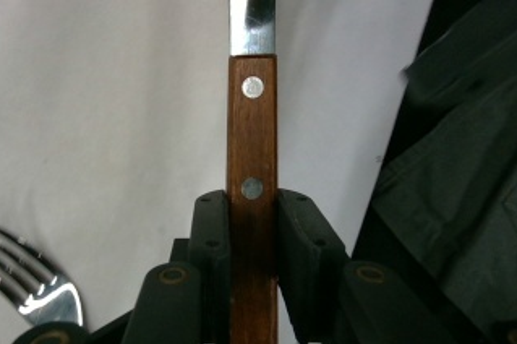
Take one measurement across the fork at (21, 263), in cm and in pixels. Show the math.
Real size ~ 2.2 cm
Opposite edges: (0, 289), (34, 248)
Size in pixels = sqrt((34 - 0)**2 + (289 - 248)**2) = 53 px
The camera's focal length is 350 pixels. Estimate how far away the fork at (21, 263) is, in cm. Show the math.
Depth = focal length * real size / size in pixels = 350 * 2.2 / 53 = 14.5 cm
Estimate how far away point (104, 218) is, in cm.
15.2
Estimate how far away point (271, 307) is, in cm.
8.8
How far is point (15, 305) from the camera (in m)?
0.148
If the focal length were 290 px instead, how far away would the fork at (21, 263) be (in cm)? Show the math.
Depth = focal length * real size / size in pixels = 290 * 2.2 / 53 = 12.0 cm
